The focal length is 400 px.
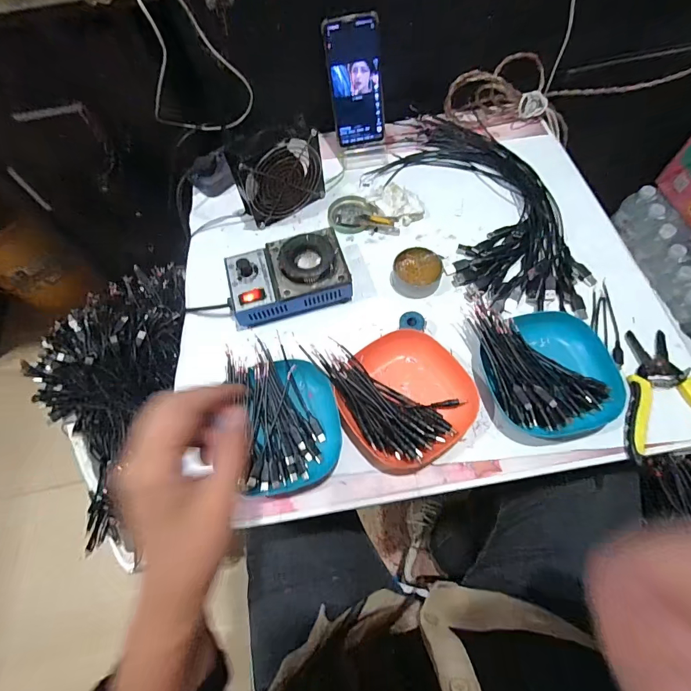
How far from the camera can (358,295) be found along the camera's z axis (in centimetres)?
53.5

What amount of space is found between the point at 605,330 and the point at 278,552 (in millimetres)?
487

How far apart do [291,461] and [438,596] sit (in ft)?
0.609

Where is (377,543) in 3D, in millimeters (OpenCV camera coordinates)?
(68, 416, 858)

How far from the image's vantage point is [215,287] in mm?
553

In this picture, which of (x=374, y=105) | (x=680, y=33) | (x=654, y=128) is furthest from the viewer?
(x=654, y=128)

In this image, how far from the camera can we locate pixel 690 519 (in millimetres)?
583

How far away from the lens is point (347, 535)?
1.698ft

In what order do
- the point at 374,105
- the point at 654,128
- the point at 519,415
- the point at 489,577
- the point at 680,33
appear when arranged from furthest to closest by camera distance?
the point at 654,128 → the point at 680,33 → the point at 374,105 → the point at 489,577 → the point at 519,415

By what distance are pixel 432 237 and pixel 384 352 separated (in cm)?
20.0

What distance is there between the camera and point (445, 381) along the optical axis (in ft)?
1.503

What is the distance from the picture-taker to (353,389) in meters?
0.443

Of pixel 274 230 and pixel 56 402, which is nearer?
pixel 274 230

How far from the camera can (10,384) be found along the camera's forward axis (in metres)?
1.112

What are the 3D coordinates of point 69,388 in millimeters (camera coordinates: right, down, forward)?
(-510, 79, 745)

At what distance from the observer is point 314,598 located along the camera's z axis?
49.1 cm

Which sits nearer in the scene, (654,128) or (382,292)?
(382,292)

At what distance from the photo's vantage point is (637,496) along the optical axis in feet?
1.665

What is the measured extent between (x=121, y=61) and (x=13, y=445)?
104.4cm

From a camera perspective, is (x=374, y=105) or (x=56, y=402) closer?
(x=374, y=105)

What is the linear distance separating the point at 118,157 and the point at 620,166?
3.481 ft

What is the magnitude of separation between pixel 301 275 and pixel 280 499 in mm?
258

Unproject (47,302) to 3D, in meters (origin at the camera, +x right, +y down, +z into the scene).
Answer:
(-0.828, -0.121, 1.113)
